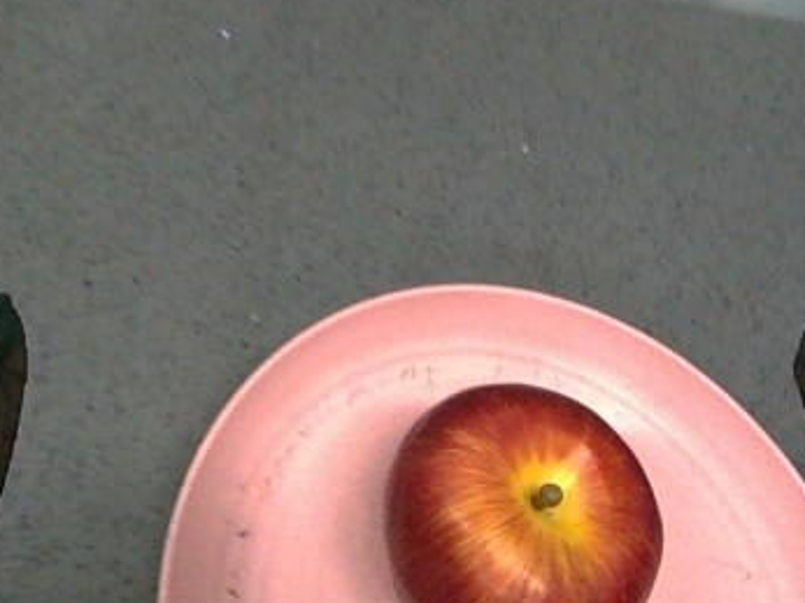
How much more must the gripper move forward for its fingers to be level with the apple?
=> About 9 cm
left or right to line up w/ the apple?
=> Right
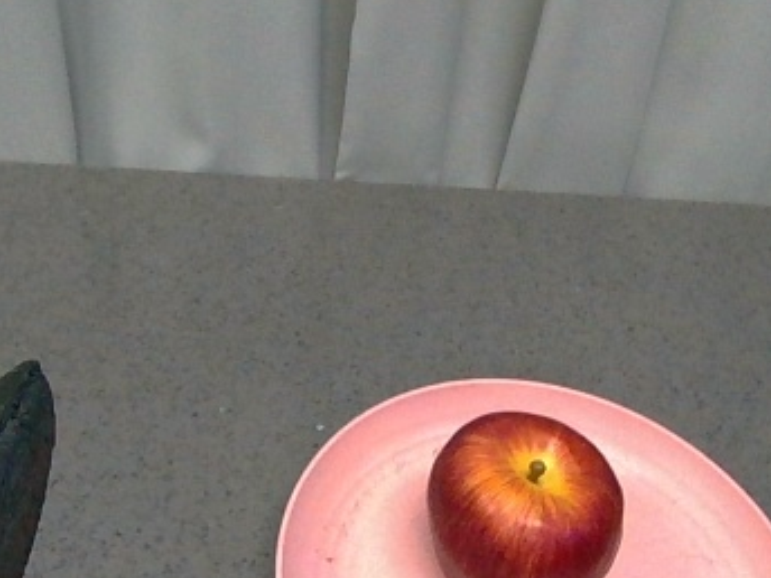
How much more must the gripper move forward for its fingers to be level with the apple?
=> About 18 cm
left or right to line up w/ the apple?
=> Right
